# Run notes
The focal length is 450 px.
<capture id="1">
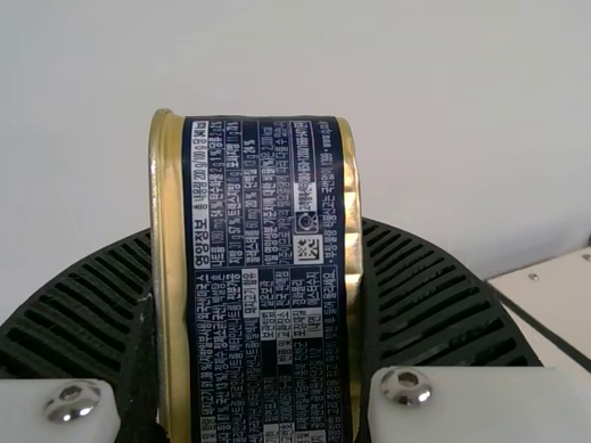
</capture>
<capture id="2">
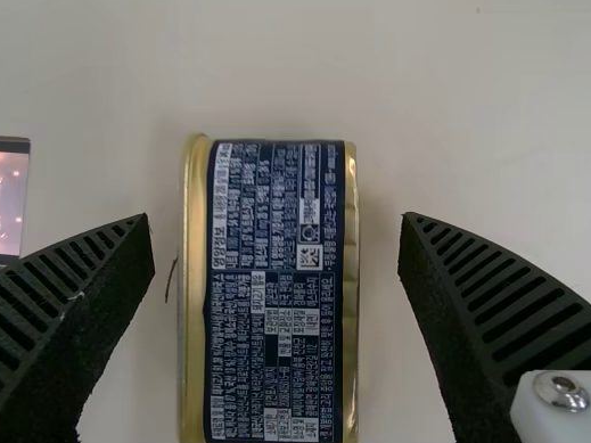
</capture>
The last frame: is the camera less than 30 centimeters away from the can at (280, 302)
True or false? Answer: true
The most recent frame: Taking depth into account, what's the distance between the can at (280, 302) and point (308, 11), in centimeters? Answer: 12.9
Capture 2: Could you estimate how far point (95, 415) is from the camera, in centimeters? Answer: 19.4
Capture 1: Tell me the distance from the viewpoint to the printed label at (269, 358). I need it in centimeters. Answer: 10.0
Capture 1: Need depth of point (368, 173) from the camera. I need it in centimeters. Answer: 47.8
